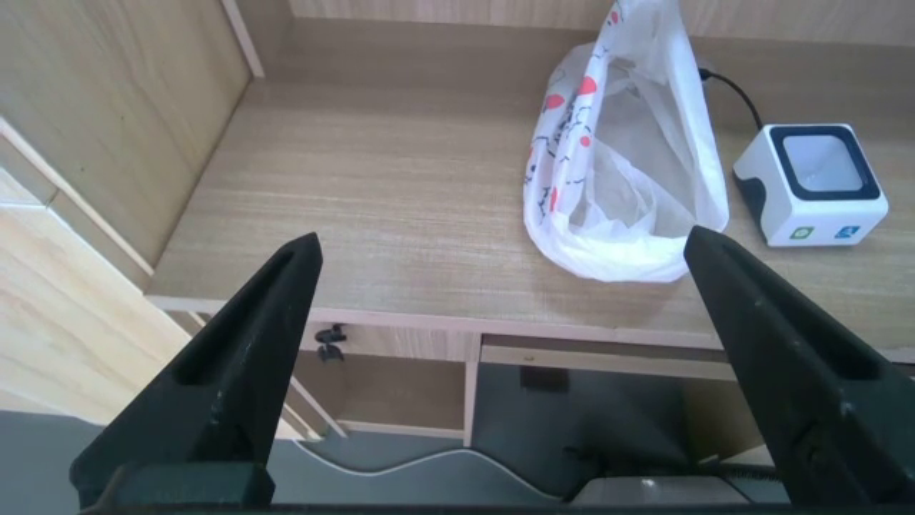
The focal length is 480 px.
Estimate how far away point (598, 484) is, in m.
1.00
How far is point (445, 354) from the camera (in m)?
0.55
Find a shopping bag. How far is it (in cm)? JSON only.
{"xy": [615, 158], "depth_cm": 52.1}
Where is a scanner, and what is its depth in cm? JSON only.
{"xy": [812, 180], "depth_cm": 44.6}
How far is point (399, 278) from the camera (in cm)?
45.0
